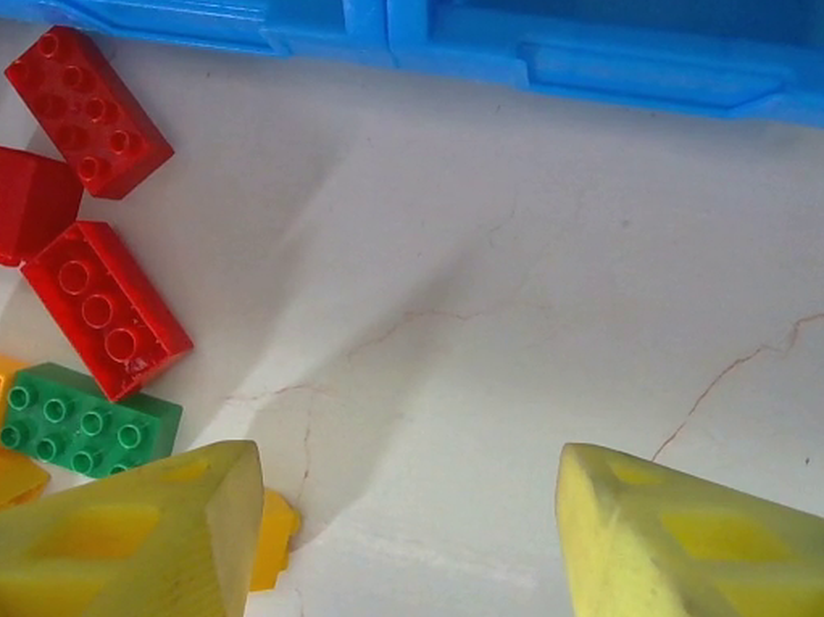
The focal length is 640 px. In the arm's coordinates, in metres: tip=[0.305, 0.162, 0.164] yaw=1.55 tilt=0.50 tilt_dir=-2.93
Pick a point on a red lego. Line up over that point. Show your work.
Red lego: at (66, 81)
Where the gripper would land: (456, 341)
Offset right in the picture ~ -0.148 m
Offset up in the picture ~ 0.098 m
Picture right, in the arm's axes = (cos(yaw), sin(yaw)) = (cos(1.55), sin(1.55)) = (0.021, 1.000)
Picture up, in the arm's axes = (-sin(yaw), cos(yaw)) = (-1.000, 0.021)
Move = offset right * picture right + offset up * picture up = -0.148 * (0.021, 1.000) + 0.098 * (-1.000, 0.021) = (-0.101, -0.146) m
Goal = tip + move = (0.305, 0.162) + (-0.101, -0.146) = (0.204, 0.016) m
Length of the move = sqrt((-0.101)**2 + (-0.146)**2) = 0.178 m
Lined up before the move (within 0.02 m)? 0.178 >= 0.02, so no
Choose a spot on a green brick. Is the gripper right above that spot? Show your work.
Green brick: at (62, 422)
Where the gripper would land: (456, 341)
Offset right in the picture ~ -0.151 m
Offset up in the picture ~ -0.033 m
Picture right, in the arm's axes = (cos(yaw), sin(yaw)) = (cos(1.55), sin(1.55)) = (0.021, 1.000)
Picture up, in the arm's axes = (-sin(yaw), cos(yaw)) = (-1.000, 0.021)
Move = offset right * picture right + offset up * picture up = -0.151 * (0.021, 1.000) + (-0.033) * (-1.000, 0.021) = (0.030, -0.152) m
Goal = tip + move = (0.305, 0.162) + (0.030, -0.152) = (0.335, 0.010) m
Length of the move = sqrt(0.030**2 + (-0.152)**2) = 0.155 m
Lined up (within 0.02 m)? 0.155 >= 0.02, so no
